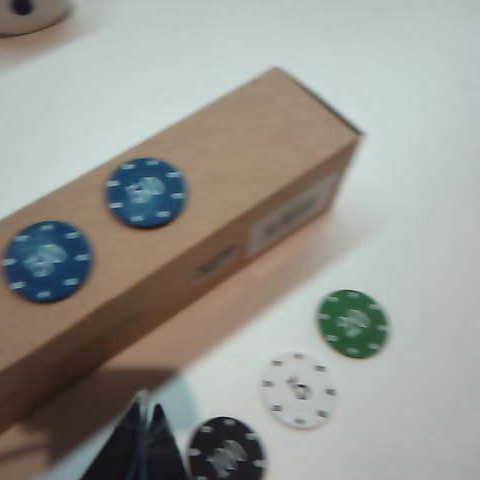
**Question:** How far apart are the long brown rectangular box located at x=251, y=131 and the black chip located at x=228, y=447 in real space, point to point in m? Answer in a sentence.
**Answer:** The black chip located at x=228, y=447 lies at a distance from the long brown rectangular box located at x=251, y=131 of about 0.160 m.

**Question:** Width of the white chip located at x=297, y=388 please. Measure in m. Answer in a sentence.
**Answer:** The white chip located at x=297, y=388 measures 0.039 m across.

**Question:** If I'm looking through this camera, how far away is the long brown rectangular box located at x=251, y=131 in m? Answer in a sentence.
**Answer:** The long brown rectangular box located at x=251, y=131 is at a depth of 0.233 m.

